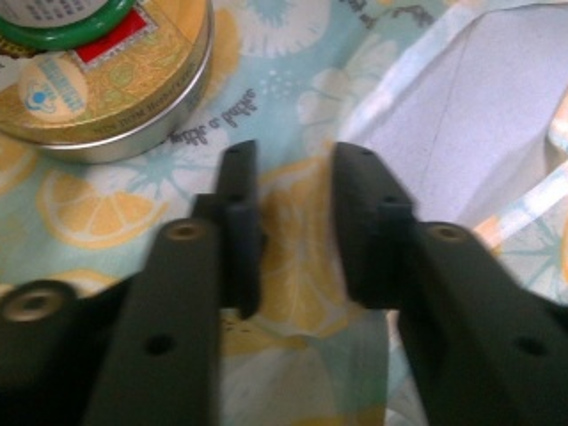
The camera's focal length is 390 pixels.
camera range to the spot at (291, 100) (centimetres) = 11.8
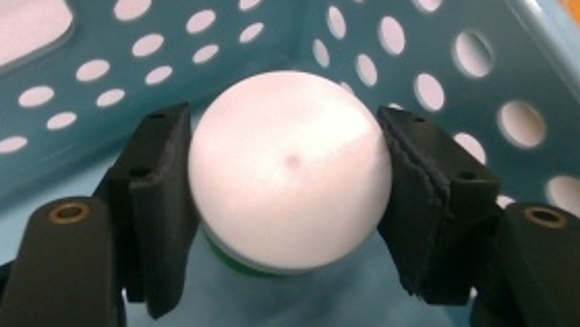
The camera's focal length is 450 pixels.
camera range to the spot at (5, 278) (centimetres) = 7.0
